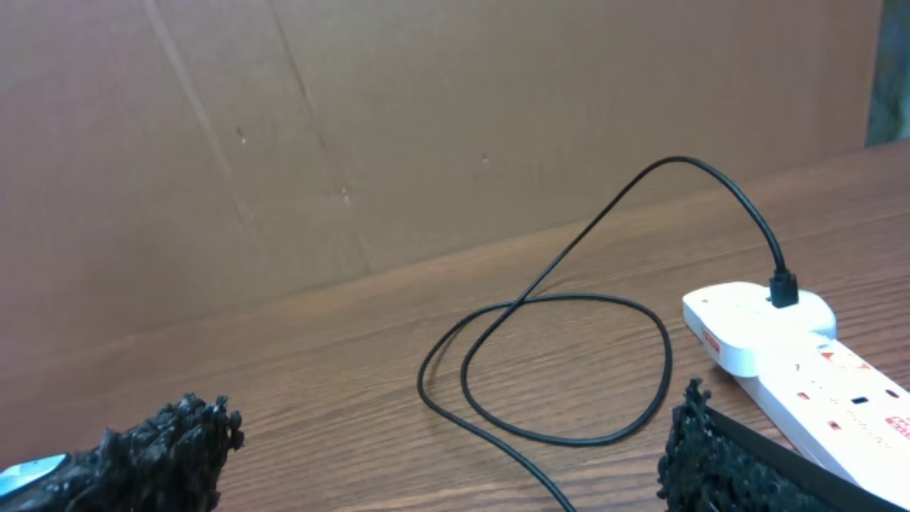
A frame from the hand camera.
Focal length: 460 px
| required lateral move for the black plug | right |
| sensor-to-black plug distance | 31 cm |
